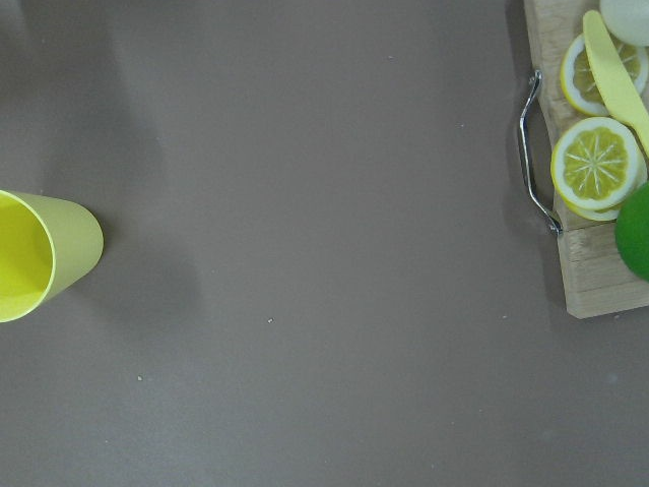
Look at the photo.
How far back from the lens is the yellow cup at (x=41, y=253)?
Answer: 34 cm
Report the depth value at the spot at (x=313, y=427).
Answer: 36 cm
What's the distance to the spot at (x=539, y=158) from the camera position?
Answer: 34 cm
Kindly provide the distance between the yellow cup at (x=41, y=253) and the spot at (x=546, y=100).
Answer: 37 cm
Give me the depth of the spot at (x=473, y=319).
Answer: 35 cm
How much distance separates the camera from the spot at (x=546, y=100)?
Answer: 32 cm
